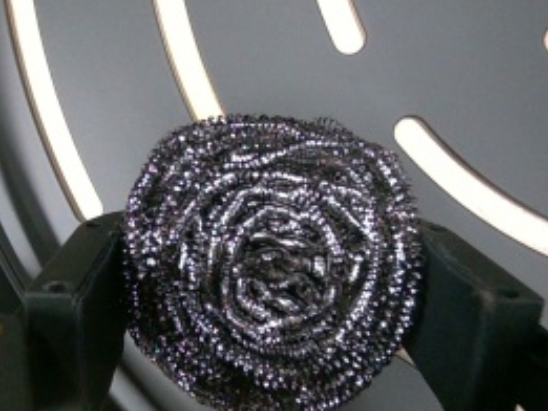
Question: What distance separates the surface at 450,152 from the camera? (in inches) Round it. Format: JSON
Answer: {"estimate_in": 5}

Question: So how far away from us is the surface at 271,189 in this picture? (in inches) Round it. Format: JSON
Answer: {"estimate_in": 3}

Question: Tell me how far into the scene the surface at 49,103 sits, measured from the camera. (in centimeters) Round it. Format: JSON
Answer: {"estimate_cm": 12}

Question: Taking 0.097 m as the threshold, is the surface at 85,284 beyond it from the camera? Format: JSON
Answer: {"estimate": false}

